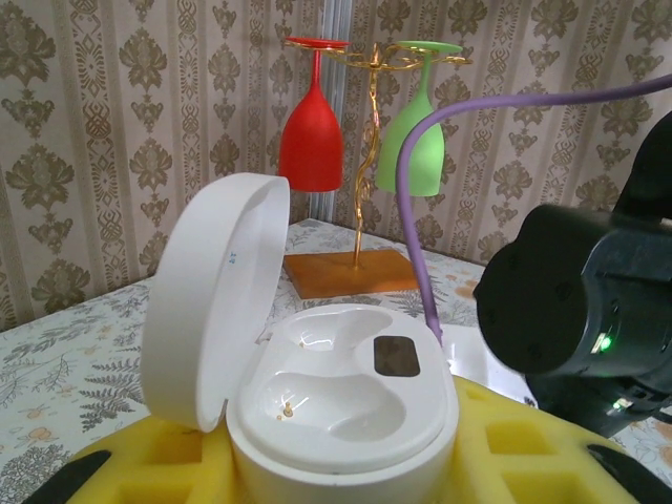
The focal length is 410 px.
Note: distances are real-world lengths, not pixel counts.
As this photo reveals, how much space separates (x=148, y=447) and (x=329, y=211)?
2.998ft

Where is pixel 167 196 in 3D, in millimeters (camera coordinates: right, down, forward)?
(-257, -83, 609)

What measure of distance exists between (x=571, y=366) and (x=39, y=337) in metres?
0.510

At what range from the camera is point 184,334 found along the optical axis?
2.16 inches

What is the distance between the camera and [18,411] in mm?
350

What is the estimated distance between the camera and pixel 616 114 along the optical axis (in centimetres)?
64.6

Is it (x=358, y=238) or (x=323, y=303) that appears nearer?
(x=323, y=303)

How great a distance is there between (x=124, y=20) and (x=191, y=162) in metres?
0.202

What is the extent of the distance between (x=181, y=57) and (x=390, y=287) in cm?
44.8

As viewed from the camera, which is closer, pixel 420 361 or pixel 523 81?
pixel 420 361

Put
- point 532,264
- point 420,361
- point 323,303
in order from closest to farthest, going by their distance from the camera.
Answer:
1. point 420,361
2. point 532,264
3. point 323,303

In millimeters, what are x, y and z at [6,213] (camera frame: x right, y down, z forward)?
(-360, -42, 437)

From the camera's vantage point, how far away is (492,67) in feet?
2.353

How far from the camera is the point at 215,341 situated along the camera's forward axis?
0.235 feet

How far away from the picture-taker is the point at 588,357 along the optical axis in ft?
0.498

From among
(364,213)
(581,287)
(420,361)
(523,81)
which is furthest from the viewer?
(364,213)

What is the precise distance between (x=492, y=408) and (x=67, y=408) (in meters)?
0.405

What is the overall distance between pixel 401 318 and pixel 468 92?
75.7 centimetres

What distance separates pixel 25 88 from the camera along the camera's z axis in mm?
424

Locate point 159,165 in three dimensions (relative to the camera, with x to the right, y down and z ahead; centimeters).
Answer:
(-25.9, -12.5, 58.3)

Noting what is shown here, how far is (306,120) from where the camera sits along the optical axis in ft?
1.564

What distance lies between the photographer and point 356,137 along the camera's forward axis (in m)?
0.890

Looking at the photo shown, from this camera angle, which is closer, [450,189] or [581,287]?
[581,287]
